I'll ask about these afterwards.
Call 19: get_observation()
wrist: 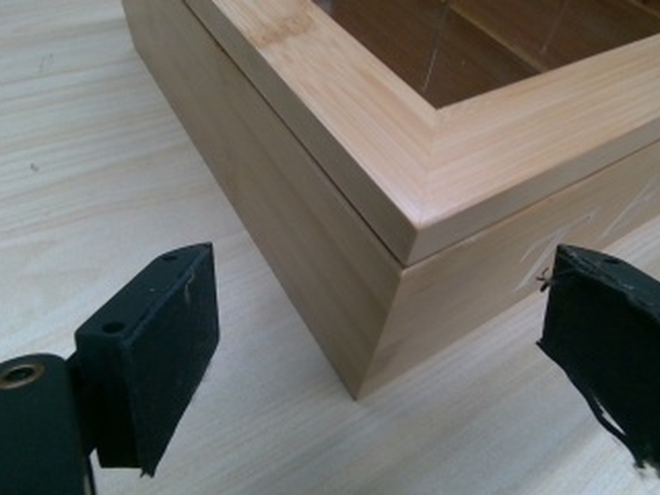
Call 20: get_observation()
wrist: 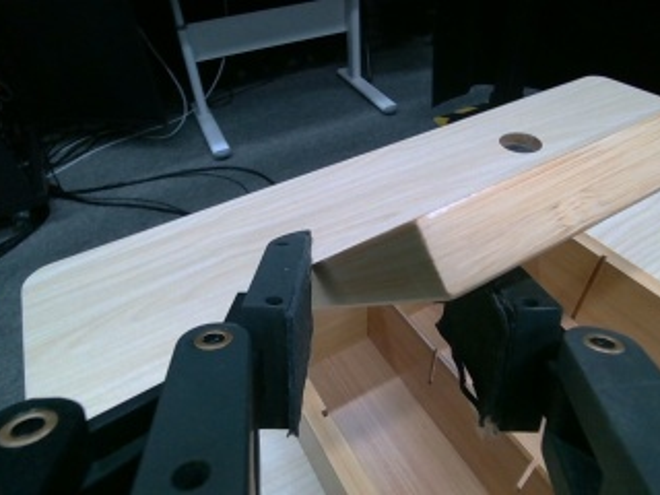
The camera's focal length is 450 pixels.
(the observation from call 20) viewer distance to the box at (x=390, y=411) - 29.7 cm
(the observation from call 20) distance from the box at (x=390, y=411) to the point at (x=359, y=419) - 2.1 cm
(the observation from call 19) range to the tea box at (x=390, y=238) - 8.5 cm
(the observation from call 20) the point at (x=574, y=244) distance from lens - 30.1 cm
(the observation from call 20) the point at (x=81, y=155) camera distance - 190.0 cm
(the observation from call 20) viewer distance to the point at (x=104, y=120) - 198.1 cm
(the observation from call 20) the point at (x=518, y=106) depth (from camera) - 61.3 cm
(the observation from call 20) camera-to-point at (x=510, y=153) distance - 52.6 cm
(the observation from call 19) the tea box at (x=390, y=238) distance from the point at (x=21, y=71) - 24.5 cm
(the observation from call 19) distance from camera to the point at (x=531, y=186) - 9.0 cm
